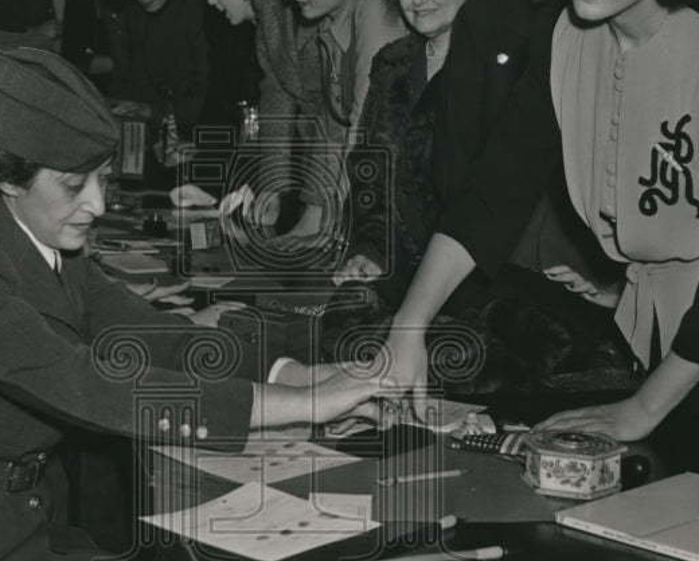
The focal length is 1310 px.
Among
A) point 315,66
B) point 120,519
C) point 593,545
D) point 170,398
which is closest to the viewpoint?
point 593,545

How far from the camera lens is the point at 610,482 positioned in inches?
79.6

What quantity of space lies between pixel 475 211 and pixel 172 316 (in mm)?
744

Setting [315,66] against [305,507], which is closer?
[305,507]

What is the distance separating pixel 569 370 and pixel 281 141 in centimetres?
155

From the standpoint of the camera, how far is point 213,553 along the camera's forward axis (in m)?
1.77

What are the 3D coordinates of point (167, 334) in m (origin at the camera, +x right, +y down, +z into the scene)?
(-0.35, 0.10, 2.48)

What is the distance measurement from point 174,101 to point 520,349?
169 centimetres

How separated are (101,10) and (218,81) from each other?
450mm

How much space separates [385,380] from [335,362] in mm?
354

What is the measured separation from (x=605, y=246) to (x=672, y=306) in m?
0.20

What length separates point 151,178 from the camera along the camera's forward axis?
3.97m

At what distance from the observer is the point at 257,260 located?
3520 mm

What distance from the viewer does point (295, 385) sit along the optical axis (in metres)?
2.32

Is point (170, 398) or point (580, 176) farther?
point (580, 176)

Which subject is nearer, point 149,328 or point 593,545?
point 593,545

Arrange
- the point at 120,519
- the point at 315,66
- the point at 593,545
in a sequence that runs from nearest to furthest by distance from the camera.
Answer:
the point at 593,545, the point at 120,519, the point at 315,66

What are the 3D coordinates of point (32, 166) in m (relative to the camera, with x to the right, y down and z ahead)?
(-0.53, -0.19, 2.15)

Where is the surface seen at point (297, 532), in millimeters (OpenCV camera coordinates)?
(-73, 352, 1852)

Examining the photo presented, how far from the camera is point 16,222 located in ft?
7.26

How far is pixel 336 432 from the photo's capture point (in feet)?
7.50

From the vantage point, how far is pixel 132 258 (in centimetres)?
362

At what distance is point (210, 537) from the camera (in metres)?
1.82
